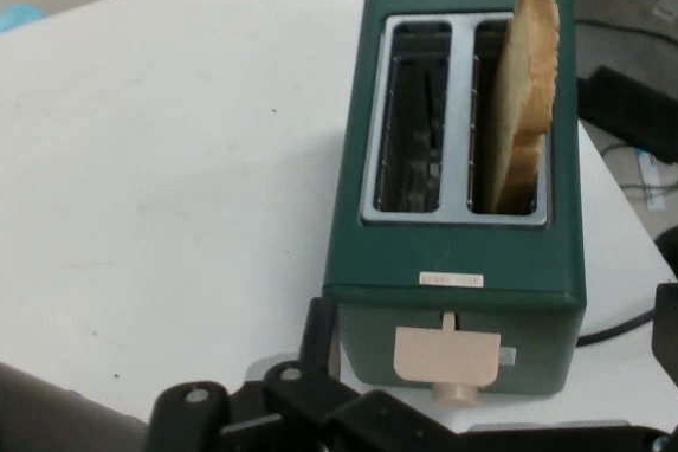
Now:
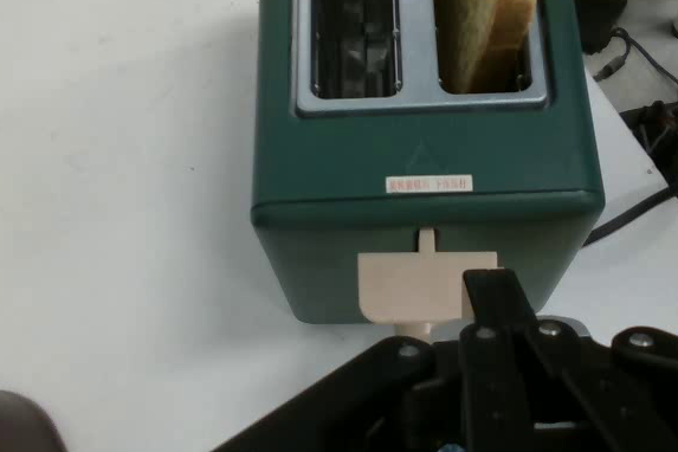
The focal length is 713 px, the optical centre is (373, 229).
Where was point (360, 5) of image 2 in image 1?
[428, 134]
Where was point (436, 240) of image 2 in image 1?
[455, 322]
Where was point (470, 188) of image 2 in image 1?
[481, 285]
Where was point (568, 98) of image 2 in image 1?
[563, 223]
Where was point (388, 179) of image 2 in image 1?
[422, 273]
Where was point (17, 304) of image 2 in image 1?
[144, 348]
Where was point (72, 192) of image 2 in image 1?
[195, 263]
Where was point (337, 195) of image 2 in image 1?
[384, 282]
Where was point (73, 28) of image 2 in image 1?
[209, 135]
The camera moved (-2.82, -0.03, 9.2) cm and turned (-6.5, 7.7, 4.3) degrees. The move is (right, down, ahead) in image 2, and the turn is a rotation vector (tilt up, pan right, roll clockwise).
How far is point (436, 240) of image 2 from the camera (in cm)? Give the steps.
In image 1: (455, 322)
Lens distortion: small
Corrected for the turn = (455, 322) rotated by (6.5, -7.7, -4.3) degrees = (362, 237)
Shift in x = 362 - 436 = -74 px
Pixels from centre = 362 - 373 = -11 px
Depth = (focal length × move right - pixels from centre × move ahead) / shift = (713 × (-2.82) - (-11) × 9.2) / (-74) = (-2010.66 - (-101.2)) / (-74) = -1909.46 / (-74) = 25.8 cm
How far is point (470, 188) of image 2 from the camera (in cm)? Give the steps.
In image 1: (481, 285)
Lens distortion: small
Corrected for the turn = (481, 285) rotated by (6.5, -7.7, -4.3) degrees = (385, 199)
Shift in x = 385 - 470 = -85 px
Pixels from centre = 385 - 373 = 12 px
Depth = (focal length × move right - pixels from centre × move ahead) / shift = (713 × (-2.82) - 12 × 9.2) / (-85) = (-2010.66 - 110.4) / (-85) = -2121.06 / (-85) = 25.0 cm
